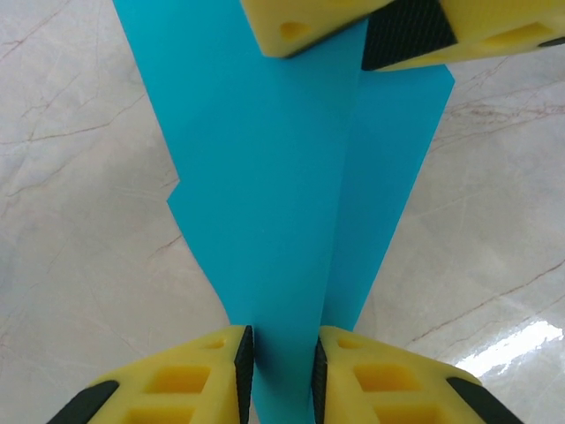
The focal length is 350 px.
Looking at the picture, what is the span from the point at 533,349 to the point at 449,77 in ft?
0.28

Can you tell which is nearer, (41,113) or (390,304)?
(390,304)

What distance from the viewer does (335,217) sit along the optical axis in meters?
0.09

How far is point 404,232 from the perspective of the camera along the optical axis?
0.11 meters

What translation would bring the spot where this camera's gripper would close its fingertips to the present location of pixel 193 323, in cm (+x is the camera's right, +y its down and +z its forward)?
(-2.8, 0.0, 1.8)

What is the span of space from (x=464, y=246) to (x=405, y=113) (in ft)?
0.15

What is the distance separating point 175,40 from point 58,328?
0.11 meters

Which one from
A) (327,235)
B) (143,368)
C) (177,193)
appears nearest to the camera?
(143,368)

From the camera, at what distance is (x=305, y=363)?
0.306ft

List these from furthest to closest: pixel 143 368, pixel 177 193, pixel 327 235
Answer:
pixel 177 193 → pixel 327 235 → pixel 143 368

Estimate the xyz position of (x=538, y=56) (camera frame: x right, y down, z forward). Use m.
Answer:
(0.084, -0.050, 0.110)

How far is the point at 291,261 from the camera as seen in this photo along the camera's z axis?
9.4 centimetres

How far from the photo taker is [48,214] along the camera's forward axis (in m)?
0.12

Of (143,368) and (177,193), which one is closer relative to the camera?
(143,368)

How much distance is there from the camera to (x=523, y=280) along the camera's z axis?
0.335 feet

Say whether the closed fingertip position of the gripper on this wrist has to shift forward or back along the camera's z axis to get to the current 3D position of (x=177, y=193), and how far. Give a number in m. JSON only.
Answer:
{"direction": "forward", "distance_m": 0.024}

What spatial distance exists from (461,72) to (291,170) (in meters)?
0.07

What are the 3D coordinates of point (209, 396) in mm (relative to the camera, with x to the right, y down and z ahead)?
(-11, 31, 58)

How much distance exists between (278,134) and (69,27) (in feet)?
0.33

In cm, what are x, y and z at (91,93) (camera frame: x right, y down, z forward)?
(-6.8, -4.4, 12.5)

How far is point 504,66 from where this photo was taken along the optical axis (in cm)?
11.1

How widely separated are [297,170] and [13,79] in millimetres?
118

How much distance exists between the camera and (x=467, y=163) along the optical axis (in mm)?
108

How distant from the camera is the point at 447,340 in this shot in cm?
10.2

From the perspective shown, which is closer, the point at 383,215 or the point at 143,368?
the point at 143,368

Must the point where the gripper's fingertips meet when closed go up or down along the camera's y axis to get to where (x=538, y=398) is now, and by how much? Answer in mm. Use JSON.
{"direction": "down", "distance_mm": 18}

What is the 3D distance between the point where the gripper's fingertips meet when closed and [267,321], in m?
0.007
